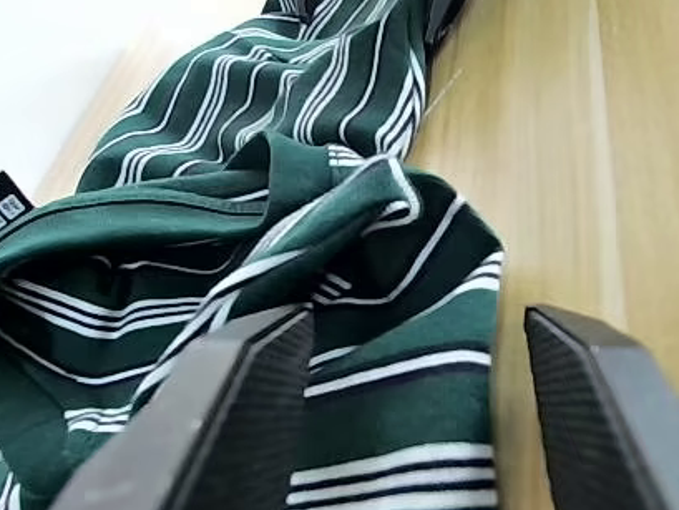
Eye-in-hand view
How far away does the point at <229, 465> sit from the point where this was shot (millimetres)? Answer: 66
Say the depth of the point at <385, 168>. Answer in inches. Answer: 5
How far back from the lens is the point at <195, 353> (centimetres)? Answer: 8
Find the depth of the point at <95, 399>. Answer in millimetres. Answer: 183
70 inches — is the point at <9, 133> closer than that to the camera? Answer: Yes.
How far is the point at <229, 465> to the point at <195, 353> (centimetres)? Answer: 2
